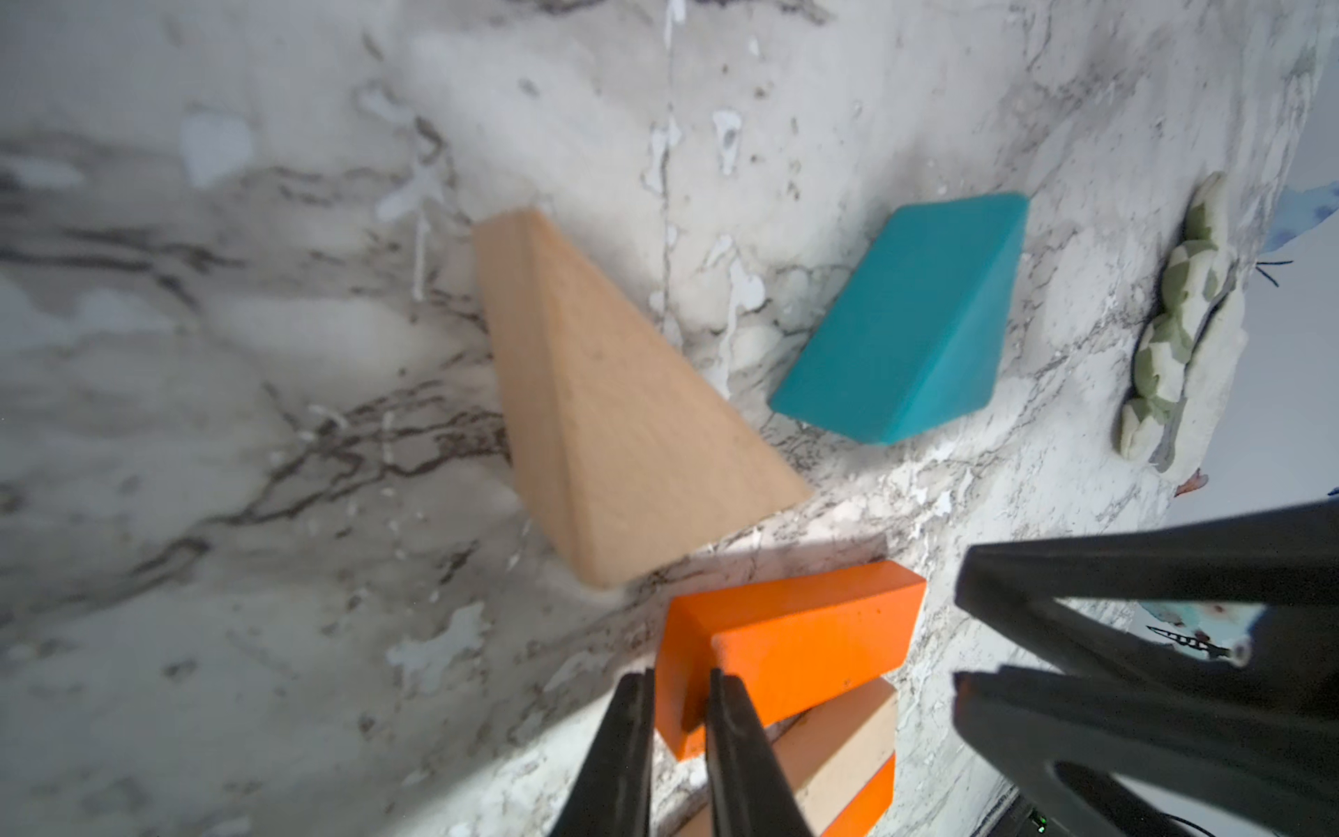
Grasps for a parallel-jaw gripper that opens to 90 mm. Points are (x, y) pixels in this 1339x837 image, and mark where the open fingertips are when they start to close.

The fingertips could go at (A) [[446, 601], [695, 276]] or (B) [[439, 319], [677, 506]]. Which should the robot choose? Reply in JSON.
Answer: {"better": "A", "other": "finger_hits_object"}

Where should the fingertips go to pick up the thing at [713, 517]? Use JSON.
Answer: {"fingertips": [[487, 579], [670, 296]]}

